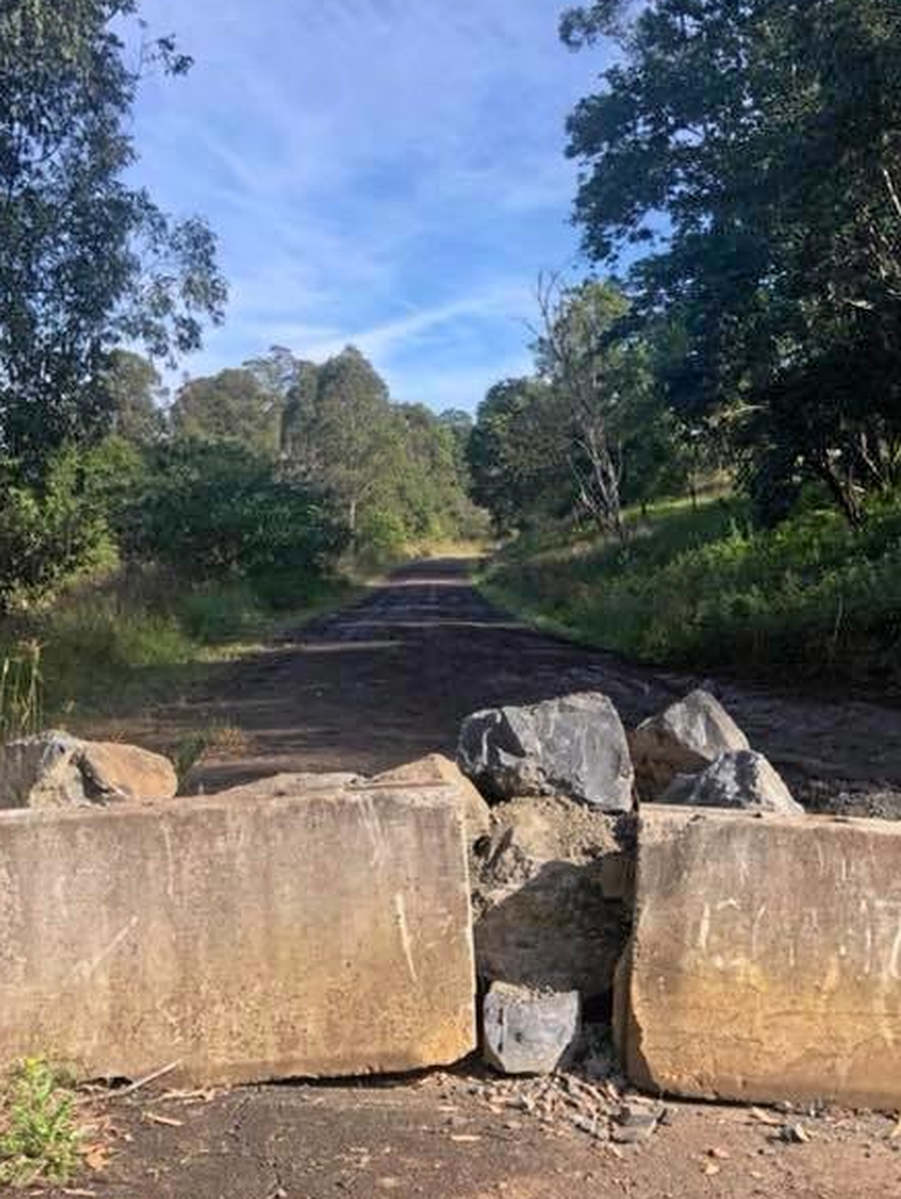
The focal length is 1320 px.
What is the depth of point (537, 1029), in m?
3.629
